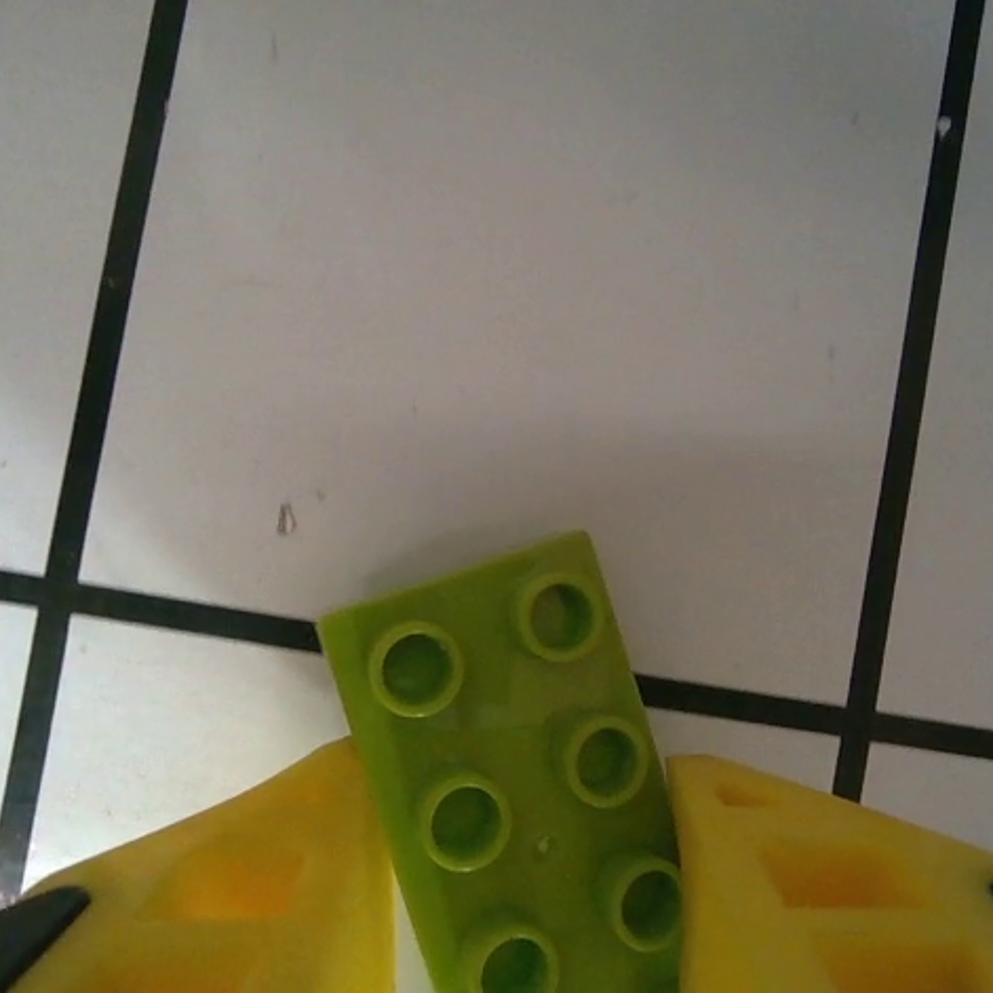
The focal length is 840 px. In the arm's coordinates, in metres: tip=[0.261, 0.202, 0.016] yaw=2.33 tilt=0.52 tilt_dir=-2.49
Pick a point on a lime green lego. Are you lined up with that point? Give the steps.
Lime green lego: at (509, 764)
Going straight down, the gripper lands at: (530, 803)
Gap right in the picture: about -0.002 m
Gap up in the picture: about 0.008 m
Picture right, in the arm's axes = (cos(yaw), sin(yaw)) = (cos(2.33), sin(2.33)) = (-0.688, 0.725)
Picture up, in the arm's axes = (-sin(yaw), cos(yaw)) = (-0.725, -0.688)
Move = gap right * picture right + gap up * picture up = -0.002 * (-0.688, 0.725) + 0.008 * (-0.725, -0.688) = (-0.004, -0.007) m
Target = tip + move = (0.261, 0.202) + (-0.004, -0.007) = (0.257, 0.195) m
Length of the move = sqrt((-0.004)^2 + (-0.007)^2) = 0.008 m
Lined up (within 0.02 m)? 0.008 < 0.02, so yes
